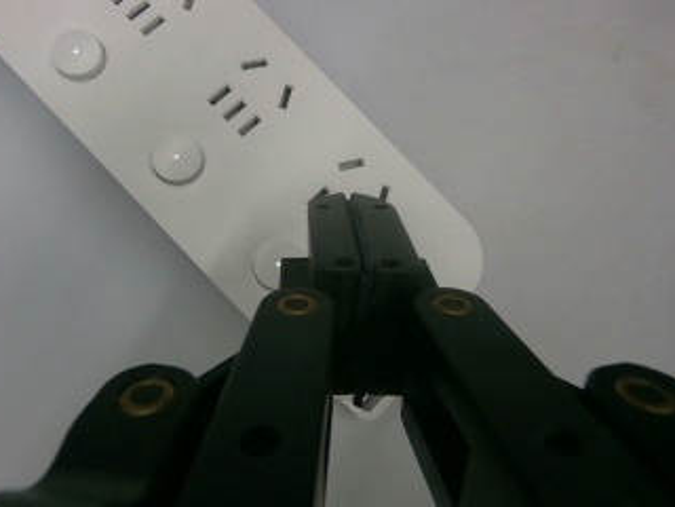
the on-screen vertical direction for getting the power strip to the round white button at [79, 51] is up
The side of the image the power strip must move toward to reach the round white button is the left.
